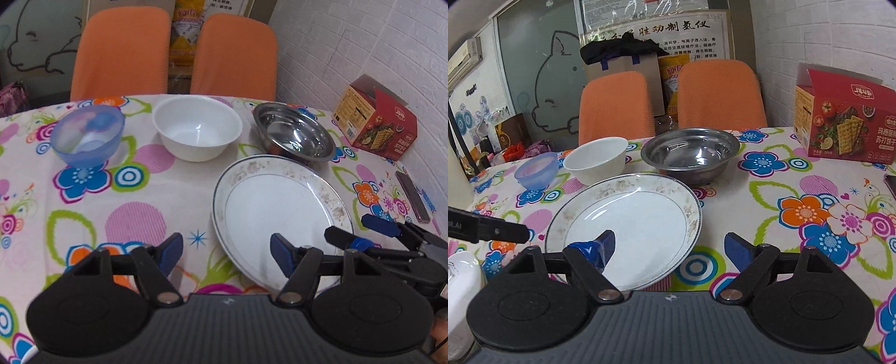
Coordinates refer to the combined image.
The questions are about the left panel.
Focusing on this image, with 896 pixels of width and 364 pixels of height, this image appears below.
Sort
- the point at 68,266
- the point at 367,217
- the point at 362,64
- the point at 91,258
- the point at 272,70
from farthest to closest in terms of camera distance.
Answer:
the point at 272,70
the point at 362,64
the point at 367,217
the point at 68,266
the point at 91,258

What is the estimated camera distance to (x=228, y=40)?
660 mm

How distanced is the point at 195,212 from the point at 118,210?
0.270 ft

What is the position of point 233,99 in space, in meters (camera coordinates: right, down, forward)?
(0.005, -0.177, 0.400)

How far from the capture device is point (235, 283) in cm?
17.9

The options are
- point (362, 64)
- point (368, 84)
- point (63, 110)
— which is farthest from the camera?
point (362, 64)

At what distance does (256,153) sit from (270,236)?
5.29 inches

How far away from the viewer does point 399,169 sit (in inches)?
17.62

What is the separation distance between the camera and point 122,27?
47.8cm

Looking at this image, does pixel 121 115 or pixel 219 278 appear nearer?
pixel 219 278

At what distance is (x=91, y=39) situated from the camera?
0.456m

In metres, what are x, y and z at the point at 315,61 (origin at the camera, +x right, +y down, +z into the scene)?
(0.368, -0.545, 0.741)

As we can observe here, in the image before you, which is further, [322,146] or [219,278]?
[322,146]

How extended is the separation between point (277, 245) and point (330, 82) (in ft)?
2.668

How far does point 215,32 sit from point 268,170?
0.671m

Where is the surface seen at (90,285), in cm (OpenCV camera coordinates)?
(-5.1, 3.6, 5.6)

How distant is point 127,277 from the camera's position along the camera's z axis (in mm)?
152

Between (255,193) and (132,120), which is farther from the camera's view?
(132,120)

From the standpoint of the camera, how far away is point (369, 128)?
14.94 inches

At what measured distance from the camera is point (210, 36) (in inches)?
24.71

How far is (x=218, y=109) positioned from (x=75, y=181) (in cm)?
21.1

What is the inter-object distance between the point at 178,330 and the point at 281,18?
130.9 centimetres

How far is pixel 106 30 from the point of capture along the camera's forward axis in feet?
1.513
